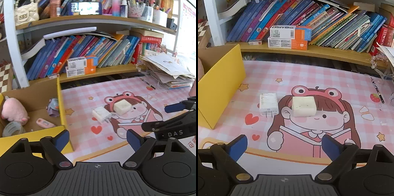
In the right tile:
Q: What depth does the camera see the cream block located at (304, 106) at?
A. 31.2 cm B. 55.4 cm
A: A.
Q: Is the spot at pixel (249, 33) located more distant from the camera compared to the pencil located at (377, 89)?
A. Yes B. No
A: A.
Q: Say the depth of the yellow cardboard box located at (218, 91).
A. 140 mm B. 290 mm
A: B.
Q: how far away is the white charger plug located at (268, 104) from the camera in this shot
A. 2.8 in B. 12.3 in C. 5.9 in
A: B.
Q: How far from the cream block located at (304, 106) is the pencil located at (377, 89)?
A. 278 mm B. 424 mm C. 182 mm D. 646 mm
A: A.
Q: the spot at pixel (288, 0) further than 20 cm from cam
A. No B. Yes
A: B.
